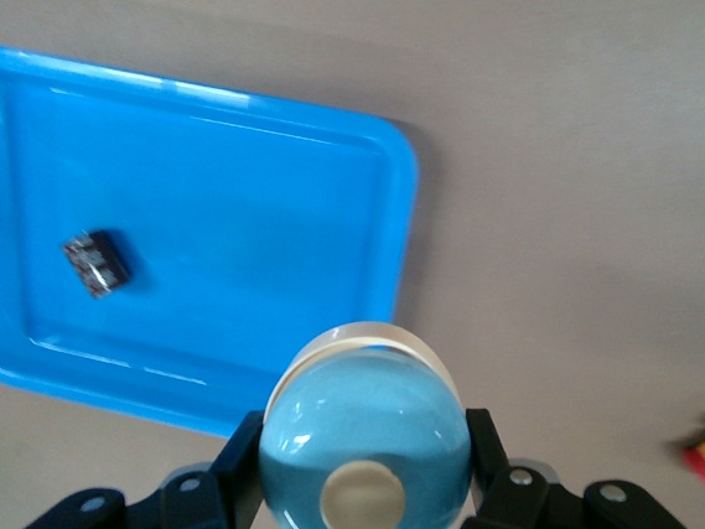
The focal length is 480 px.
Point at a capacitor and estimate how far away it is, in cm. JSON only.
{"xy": [96, 262], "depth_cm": 34.7}
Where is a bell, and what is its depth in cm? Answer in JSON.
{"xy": [363, 432], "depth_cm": 11.6}
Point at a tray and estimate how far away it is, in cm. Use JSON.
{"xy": [248, 203], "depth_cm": 34.7}
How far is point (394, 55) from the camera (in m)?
0.306
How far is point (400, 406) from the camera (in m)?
0.120
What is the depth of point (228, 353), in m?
0.390
